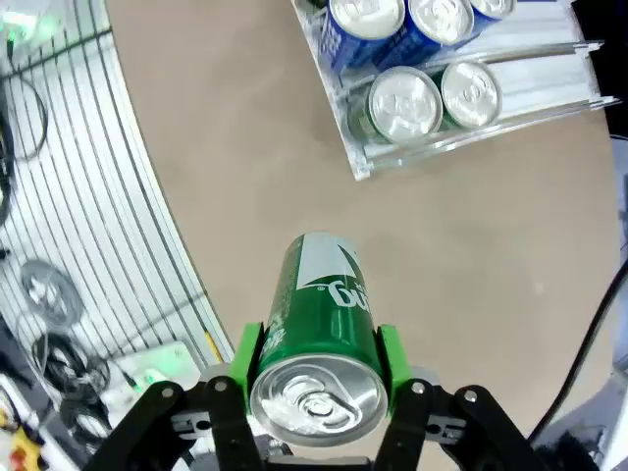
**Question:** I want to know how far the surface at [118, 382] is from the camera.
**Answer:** 54.0 cm.

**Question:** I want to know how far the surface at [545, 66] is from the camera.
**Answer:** 33.4 cm.

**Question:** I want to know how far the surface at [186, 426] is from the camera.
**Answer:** 9.8 cm.

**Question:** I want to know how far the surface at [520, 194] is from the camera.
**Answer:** 37.9 cm.

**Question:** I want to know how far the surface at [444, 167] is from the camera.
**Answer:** 36.8 cm.

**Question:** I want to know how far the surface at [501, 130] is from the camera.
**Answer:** 35.8 cm.

